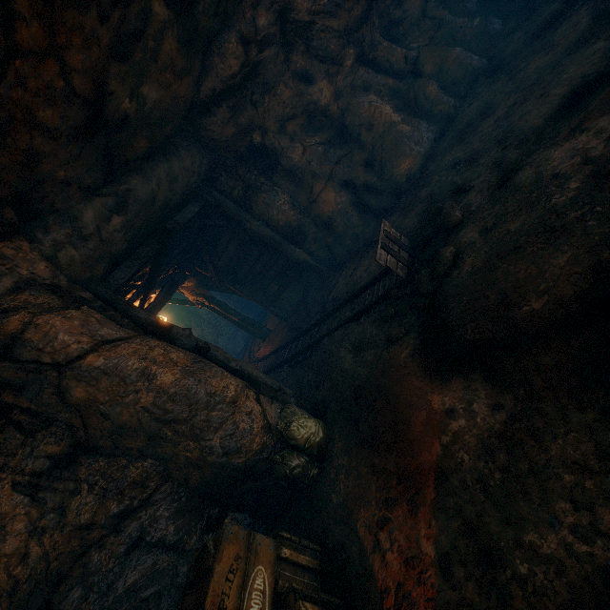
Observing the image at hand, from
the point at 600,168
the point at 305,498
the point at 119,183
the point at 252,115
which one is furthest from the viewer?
the point at 252,115

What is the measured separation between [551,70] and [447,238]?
3361mm

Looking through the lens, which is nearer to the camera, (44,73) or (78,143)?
(44,73)

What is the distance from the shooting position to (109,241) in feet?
17.6

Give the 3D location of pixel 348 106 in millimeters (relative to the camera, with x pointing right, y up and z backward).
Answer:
(1162, 5324, -8172)

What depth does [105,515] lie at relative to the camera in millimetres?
3906

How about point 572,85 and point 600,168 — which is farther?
point 572,85

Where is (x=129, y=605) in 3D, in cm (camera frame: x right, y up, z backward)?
(-200, -342, -347)

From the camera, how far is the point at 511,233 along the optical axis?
339 centimetres

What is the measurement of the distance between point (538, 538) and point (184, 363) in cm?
427

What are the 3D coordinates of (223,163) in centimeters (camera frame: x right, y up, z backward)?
(-217, 377, -813)

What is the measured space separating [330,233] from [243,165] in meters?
3.06

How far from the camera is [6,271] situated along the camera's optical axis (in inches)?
153

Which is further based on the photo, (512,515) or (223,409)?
(223,409)

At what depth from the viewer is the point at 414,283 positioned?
469 centimetres

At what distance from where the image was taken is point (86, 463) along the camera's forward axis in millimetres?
4035

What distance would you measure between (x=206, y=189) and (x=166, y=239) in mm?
2150

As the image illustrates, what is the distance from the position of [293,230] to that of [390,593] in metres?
7.54

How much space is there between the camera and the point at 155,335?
17.2 feet

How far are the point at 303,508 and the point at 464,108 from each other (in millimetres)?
8849

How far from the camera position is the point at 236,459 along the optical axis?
4391 mm

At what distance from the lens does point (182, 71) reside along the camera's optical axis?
200 inches

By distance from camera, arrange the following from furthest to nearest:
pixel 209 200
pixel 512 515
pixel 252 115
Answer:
pixel 209 200 > pixel 252 115 > pixel 512 515
